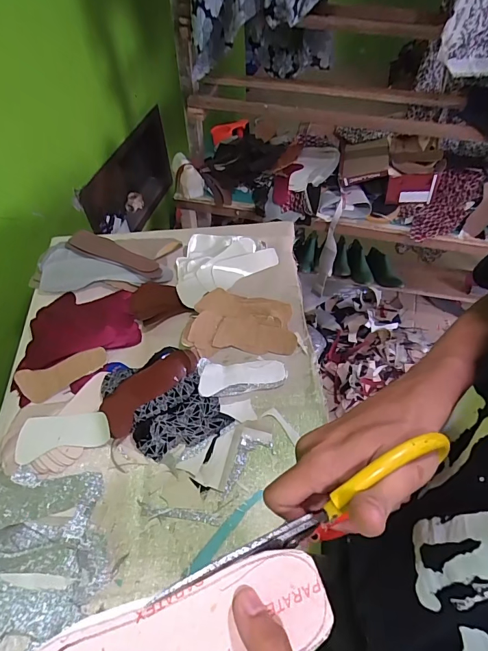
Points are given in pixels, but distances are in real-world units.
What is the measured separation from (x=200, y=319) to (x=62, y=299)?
32.5 centimetres

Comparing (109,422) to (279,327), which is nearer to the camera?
(109,422)

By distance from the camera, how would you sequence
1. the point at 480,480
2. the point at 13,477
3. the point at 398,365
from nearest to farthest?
1. the point at 480,480
2. the point at 13,477
3. the point at 398,365

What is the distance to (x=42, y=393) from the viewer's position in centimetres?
73.6

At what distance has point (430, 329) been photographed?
5.614 feet

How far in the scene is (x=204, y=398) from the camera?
71.6cm

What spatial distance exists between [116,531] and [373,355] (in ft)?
4.25

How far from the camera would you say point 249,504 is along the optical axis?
0.62 metres

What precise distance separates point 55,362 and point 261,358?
1.310 feet

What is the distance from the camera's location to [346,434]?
0.27 m

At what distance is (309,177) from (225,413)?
81.1 cm

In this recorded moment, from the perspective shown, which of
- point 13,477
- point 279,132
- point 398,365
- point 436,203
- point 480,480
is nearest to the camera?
point 480,480

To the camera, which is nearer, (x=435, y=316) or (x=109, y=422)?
(x=109, y=422)

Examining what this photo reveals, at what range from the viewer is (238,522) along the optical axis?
610 mm

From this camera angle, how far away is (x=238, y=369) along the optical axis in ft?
2.49

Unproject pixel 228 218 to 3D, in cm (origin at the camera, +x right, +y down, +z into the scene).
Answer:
(-5.2, -35.8, 130.2)

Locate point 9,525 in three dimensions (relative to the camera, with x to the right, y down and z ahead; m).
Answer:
(-0.360, 0.306, 0.594)

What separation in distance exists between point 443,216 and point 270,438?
2.921 ft

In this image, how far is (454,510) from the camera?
0.819ft

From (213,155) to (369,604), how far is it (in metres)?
1.35

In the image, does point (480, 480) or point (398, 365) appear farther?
point (398, 365)

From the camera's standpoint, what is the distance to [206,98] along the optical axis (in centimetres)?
111.1

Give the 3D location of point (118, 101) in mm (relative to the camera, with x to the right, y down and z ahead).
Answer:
(-459, -819, 1416)
